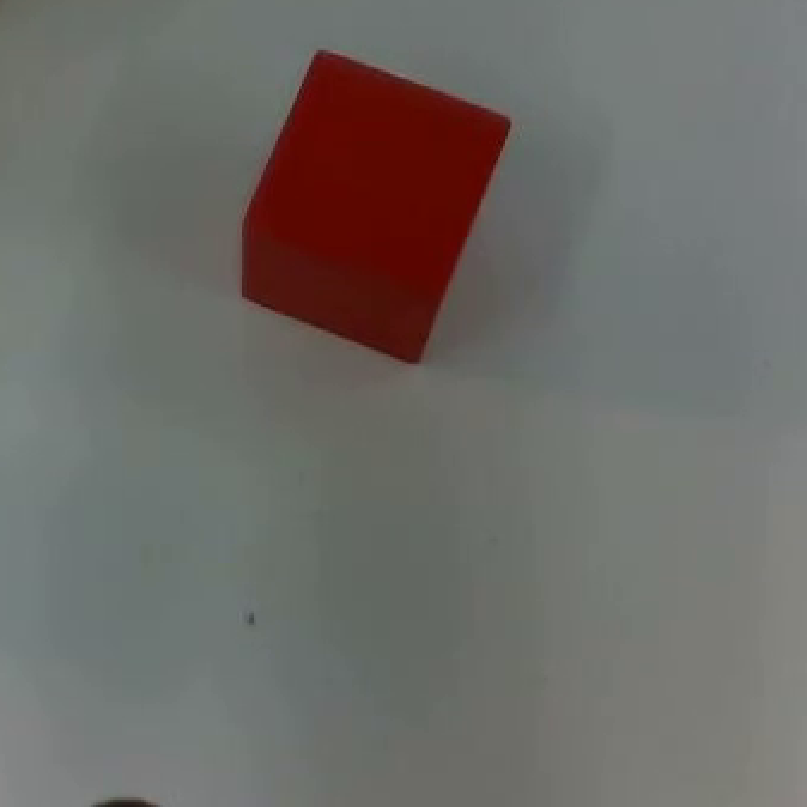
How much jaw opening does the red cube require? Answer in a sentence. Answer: The width across the red cube works out to 1.9 inches.
